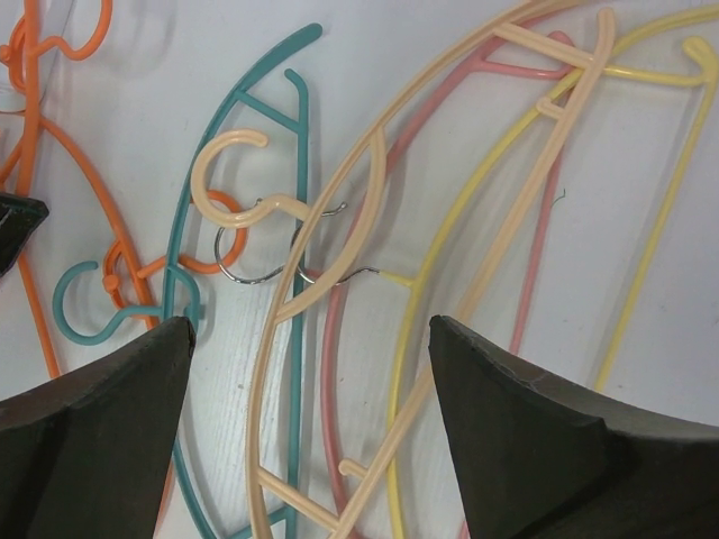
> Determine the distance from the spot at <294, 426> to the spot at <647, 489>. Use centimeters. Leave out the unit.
27.0
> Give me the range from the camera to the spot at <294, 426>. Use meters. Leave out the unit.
0.306
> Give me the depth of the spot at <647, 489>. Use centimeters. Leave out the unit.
5.7
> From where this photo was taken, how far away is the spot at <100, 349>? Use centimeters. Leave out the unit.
33.9
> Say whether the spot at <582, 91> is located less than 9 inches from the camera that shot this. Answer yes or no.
no
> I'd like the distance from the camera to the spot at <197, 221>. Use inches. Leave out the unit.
13.3
